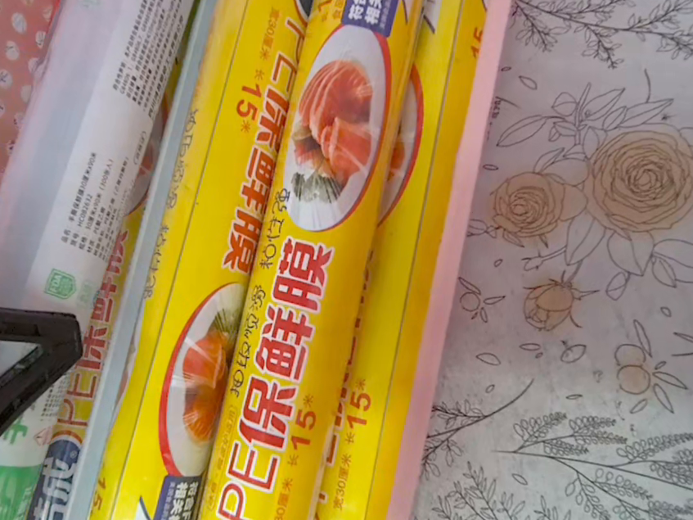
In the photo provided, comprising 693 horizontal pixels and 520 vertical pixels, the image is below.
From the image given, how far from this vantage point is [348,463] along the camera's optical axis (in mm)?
196

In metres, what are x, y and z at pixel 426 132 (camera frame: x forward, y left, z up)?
(0.219, -0.029, 0.044)

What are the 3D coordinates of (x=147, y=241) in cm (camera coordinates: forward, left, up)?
(24.6, 9.2, 0.8)

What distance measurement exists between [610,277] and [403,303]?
8.6cm

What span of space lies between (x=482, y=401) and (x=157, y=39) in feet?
0.647

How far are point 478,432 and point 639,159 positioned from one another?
0.120 m

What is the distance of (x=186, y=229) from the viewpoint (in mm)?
202

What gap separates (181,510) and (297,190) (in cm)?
11.7

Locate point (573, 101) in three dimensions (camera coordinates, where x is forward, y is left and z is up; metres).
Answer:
(0.251, -0.093, 0.061)

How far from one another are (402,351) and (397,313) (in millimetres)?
13

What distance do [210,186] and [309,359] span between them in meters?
0.071

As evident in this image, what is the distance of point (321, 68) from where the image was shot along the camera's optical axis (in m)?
0.204

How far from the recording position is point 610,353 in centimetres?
22.5

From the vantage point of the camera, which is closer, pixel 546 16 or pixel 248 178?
pixel 248 178

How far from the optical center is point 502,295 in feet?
0.790

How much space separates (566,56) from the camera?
256 mm

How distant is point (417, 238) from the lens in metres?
0.209

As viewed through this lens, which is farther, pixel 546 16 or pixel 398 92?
pixel 546 16

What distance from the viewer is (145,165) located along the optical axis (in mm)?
253

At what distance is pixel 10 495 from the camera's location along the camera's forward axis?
0.196 m

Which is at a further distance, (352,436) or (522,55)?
(522,55)
